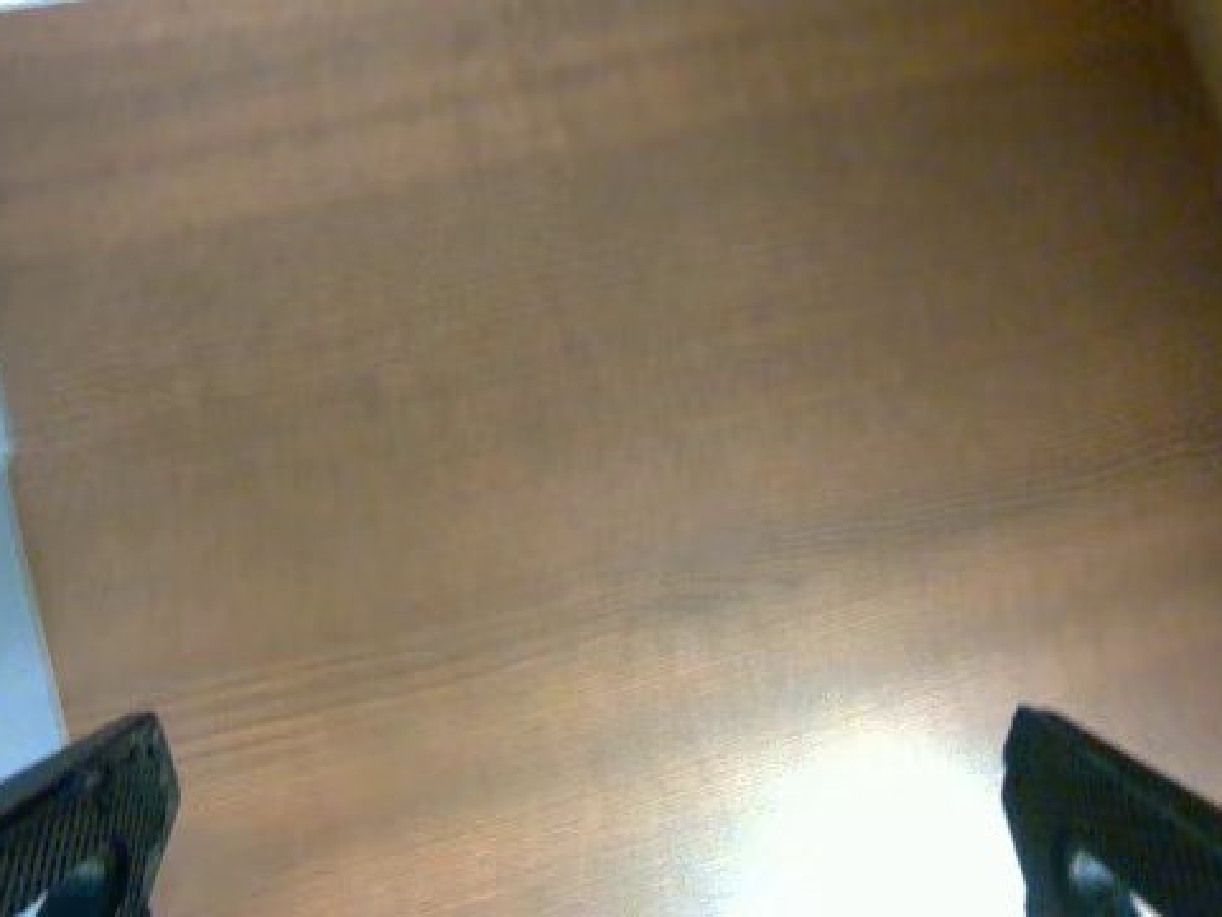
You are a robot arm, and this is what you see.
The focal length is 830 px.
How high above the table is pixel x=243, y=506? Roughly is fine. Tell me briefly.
It's 0mm up.

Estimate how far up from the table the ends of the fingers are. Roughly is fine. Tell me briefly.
The drop is 330mm.

